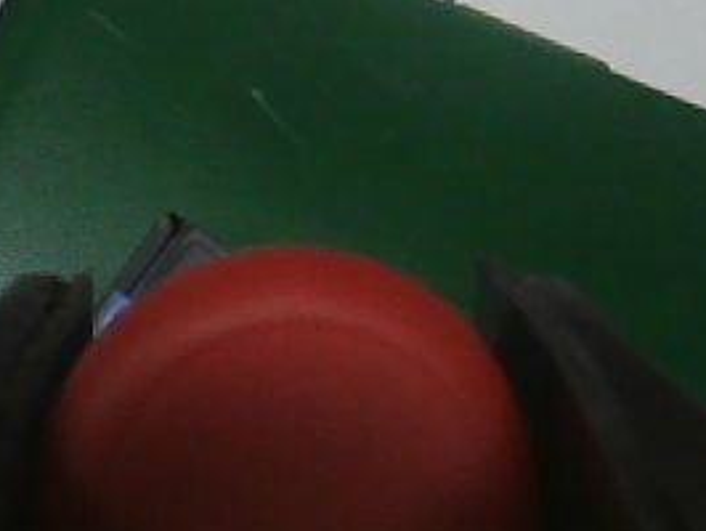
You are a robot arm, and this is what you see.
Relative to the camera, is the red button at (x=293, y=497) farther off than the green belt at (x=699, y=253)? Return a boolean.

False

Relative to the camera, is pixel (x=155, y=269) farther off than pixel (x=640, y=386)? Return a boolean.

True

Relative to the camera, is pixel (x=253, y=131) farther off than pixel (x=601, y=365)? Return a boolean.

True

